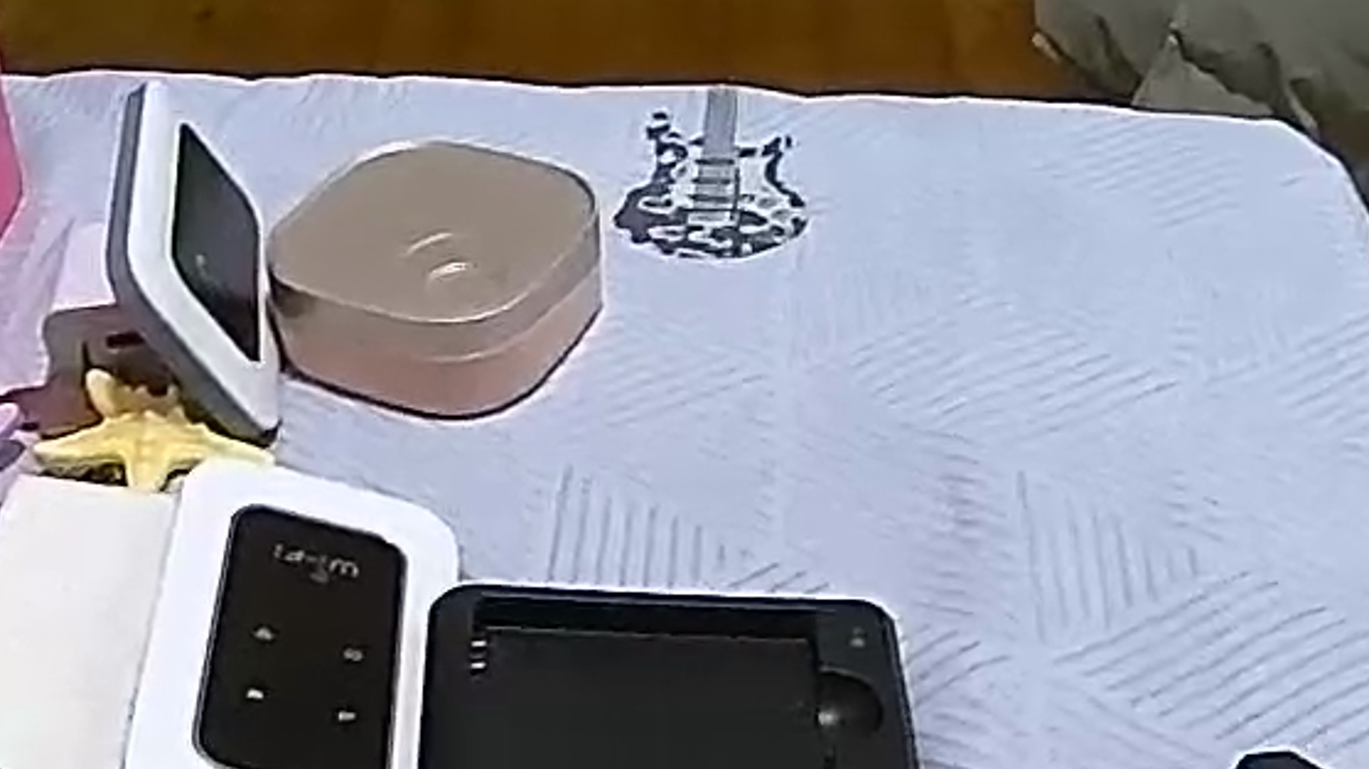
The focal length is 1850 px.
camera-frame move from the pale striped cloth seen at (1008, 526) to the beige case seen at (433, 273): 12.7 cm to the left, 5.6 cm up and 3.5 cm forward
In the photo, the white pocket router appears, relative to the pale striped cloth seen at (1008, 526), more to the left.
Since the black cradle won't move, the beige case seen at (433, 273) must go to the right in the image to meet it.
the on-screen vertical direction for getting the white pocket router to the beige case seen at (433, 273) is up
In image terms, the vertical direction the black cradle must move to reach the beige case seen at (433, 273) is up.
